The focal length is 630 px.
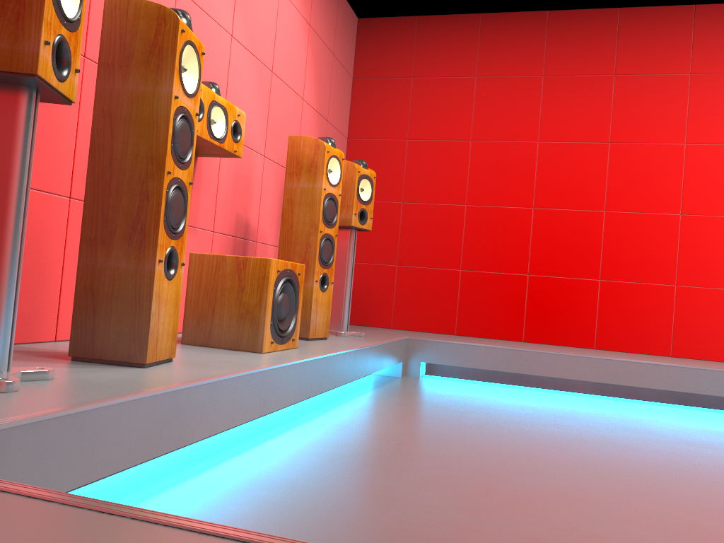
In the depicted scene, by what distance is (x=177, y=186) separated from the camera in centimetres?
182

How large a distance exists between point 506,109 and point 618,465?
3.25m

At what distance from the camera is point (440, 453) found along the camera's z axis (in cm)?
208

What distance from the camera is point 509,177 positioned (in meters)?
4.73

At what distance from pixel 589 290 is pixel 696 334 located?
0.75 m

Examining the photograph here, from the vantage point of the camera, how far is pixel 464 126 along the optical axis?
4845 millimetres

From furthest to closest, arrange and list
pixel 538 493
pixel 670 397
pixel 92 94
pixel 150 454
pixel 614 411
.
pixel 670 397 → pixel 614 411 → pixel 92 94 → pixel 538 493 → pixel 150 454

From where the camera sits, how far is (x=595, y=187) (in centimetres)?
456

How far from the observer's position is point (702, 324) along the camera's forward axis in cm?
432

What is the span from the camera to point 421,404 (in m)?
3.01

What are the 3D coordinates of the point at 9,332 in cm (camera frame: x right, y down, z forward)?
(-75, 13, 134)

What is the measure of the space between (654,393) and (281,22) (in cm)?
318

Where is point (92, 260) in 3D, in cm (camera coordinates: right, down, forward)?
(-75, -3, 175)

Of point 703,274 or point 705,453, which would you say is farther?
point 703,274

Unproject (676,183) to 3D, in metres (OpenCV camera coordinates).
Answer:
(2.22, -0.62, 4.41)

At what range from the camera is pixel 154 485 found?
59.9 inches

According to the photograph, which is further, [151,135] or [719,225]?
[719,225]

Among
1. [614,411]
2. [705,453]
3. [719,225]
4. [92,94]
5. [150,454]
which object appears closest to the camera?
[150,454]

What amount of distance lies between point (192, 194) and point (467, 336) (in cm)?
254

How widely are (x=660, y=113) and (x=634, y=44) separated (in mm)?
542

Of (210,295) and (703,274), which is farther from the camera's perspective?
(703,274)

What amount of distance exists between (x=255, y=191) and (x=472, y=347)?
1644 mm

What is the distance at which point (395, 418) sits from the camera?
2619mm
